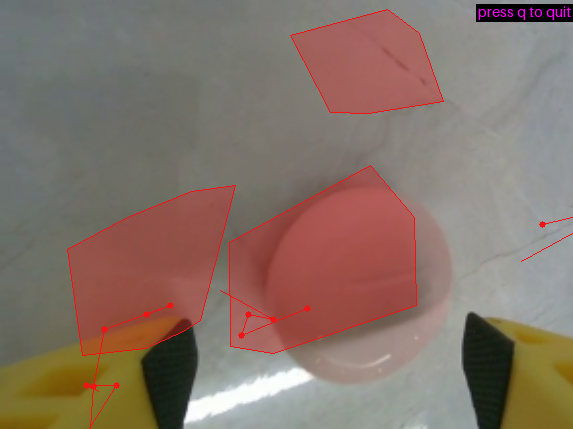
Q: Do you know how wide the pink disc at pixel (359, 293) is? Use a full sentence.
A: The pink disc at pixel (359, 293) is roughly 2.0 inches across.
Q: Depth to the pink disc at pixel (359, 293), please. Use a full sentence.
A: The distance between the camera and the pink disc at pixel (359, 293) comes out to 3.9 inches.
